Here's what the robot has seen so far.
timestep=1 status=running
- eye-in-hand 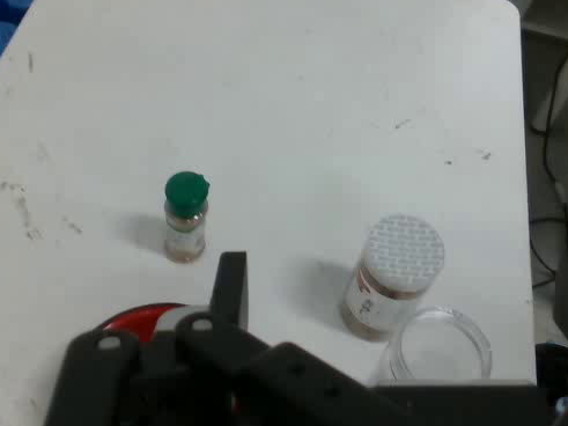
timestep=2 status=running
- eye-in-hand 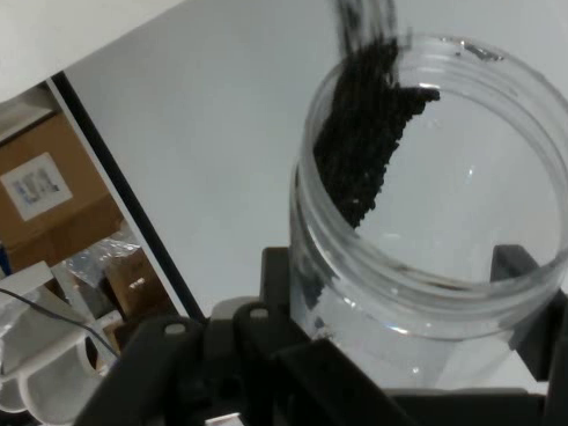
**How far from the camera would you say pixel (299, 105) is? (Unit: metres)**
around 0.966 m

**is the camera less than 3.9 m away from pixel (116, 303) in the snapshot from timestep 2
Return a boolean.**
true

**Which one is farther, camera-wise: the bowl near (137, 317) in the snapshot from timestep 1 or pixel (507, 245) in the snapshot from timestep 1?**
pixel (507, 245) in the snapshot from timestep 1

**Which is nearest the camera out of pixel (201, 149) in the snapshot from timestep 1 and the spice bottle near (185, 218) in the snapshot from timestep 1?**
the spice bottle near (185, 218) in the snapshot from timestep 1

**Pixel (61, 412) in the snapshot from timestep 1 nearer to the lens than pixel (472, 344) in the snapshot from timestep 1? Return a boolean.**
true

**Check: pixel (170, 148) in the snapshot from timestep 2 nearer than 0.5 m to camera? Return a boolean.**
false

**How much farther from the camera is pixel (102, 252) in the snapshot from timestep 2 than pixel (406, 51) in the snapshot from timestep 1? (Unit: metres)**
0.545 m

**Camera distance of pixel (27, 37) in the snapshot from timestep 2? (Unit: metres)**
around 0.637 m

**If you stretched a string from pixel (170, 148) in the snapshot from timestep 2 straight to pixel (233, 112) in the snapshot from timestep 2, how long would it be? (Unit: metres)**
around 0.111 m

